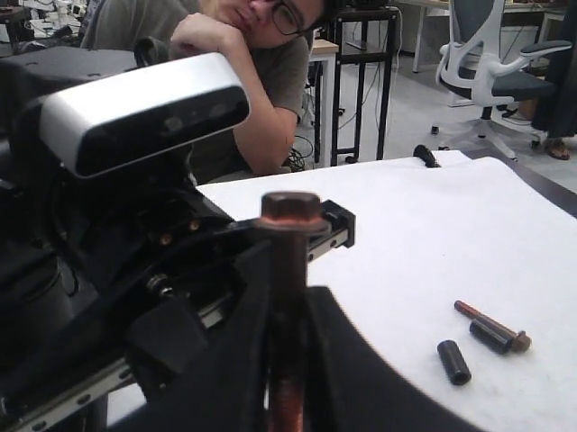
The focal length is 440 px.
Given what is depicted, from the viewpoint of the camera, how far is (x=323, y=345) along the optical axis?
0.285ft

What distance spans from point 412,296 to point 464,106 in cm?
342.8

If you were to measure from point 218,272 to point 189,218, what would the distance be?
25 millimetres

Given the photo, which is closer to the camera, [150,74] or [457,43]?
[150,74]

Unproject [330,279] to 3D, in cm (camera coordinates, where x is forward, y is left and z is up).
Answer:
(49.3, -4.5, -9.4)

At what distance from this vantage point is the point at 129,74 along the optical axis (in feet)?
0.517

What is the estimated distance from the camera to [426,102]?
145.20 inches

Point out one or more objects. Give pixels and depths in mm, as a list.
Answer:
- copper bolt (291,270): 101 mm

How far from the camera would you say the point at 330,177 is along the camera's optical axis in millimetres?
719

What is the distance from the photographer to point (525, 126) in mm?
2930

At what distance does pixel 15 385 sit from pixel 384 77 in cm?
213.6

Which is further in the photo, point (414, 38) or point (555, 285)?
point (414, 38)

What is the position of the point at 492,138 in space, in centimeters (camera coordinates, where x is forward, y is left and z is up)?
(273.3, -124.9, 35.6)

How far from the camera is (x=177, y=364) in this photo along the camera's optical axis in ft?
0.466

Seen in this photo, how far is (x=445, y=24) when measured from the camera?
451.8cm

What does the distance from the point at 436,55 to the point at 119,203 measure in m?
4.993

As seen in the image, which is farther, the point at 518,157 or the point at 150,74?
the point at 518,157

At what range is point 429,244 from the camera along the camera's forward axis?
0.551 m
